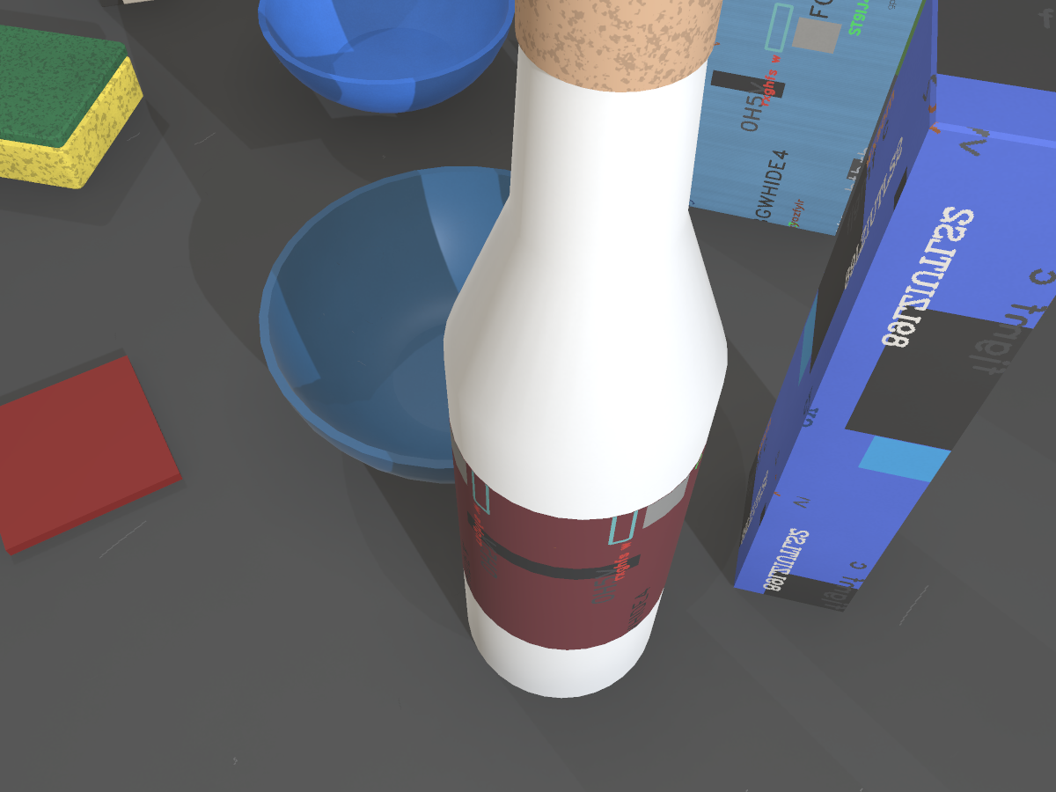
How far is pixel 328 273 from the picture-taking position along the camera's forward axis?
0.37 meters

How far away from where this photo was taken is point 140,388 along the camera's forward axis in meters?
0.37

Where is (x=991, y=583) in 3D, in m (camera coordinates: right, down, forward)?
(0.153, 0.062, 0.332)

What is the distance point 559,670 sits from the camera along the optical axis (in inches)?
11.38

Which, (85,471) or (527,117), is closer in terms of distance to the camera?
(527,117)

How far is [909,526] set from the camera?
34.4cm

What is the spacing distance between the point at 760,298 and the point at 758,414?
0.06 metres

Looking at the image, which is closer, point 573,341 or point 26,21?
point 573,341

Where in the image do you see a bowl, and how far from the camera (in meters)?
(386, 47), 0.486 meters

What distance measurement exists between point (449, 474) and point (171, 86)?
0.28m

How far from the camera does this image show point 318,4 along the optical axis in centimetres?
48.0

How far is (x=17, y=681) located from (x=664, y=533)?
0.688ft

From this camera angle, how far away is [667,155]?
6.12 inches

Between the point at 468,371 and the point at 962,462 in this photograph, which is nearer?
the point at 468,371

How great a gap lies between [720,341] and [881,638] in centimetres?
16.4

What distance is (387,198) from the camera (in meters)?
0.38

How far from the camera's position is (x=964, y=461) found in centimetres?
35.9

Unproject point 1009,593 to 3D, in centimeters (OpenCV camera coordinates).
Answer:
(15.8, 6.5, 33.0)
